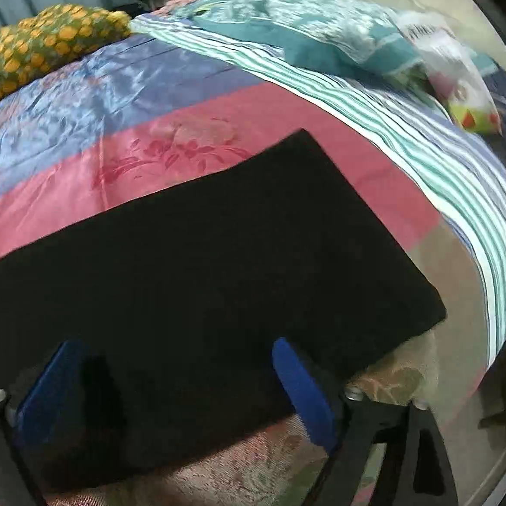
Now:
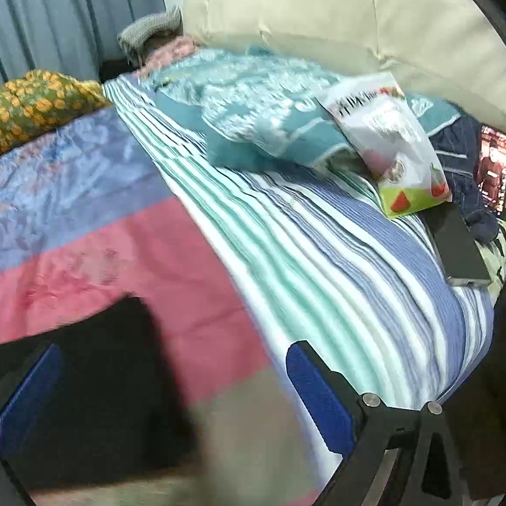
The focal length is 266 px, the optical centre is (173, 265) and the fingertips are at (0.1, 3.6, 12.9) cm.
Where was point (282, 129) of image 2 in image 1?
[369, 35]
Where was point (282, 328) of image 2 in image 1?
[433, 190]
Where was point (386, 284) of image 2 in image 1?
[488, 176]
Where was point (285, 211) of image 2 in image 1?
[383, 105]
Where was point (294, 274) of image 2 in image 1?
[417, 152]
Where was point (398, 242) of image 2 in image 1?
[479, 149]
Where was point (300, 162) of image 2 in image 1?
[382, 69]
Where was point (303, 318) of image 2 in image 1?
[443, 185]
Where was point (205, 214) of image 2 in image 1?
[309, 96]
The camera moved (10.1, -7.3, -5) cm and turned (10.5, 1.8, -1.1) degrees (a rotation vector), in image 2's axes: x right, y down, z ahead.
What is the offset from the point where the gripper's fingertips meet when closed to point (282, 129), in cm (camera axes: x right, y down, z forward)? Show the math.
Match in image 1: (369, 35)
Lens distortion: too large to triangulate
Estimated depth: about 24.6 cm
Right of the camera: about 12.0 cm
Down from the camera: about -15.0 cm
Offset = (right, down, depth) - fingertips = (12.0, -15.0, 24.6) - (0.1, 3.6, 12.9) = (11.9, -18.6, 11.7) cm
Between the fingers? no
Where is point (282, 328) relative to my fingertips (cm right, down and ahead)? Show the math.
Match in image 1: (433, 190)
Lens distortion: too large to triangulate
Estimated depth: about 17.3 cm
Right of the camera: about 7.8 cm
Down from the camera: about 4.5 cm
Offset = (right, down, depth) - fingertips = (7.8, 4.5, 17.3) - (0.1, 3.6, 12.9) = (7.7, 0.9, 4.4) cm
Between the fingers? no
